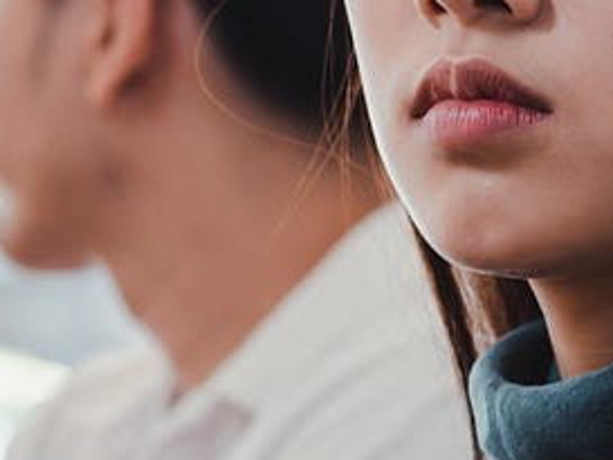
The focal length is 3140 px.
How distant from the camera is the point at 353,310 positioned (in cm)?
180

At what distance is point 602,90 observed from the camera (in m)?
0.88

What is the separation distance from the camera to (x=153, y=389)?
206cm

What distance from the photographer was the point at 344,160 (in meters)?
1.71

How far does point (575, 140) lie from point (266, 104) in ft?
3.35

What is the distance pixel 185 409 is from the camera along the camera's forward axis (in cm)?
192

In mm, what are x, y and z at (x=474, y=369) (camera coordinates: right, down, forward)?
(54, 45, 1038)

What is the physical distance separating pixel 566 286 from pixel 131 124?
39.7 inches

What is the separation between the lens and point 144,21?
191 centimetres

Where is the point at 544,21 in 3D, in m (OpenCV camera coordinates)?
(0.07, -0.06, 0.88)

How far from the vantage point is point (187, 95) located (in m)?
1.92

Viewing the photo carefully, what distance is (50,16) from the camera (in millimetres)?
1953

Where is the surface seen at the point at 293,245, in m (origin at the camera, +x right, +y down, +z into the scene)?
(-0.01, 0.01, 1.91)

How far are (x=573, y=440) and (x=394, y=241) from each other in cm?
86

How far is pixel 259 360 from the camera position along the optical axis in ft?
6.03

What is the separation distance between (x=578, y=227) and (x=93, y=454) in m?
1.21
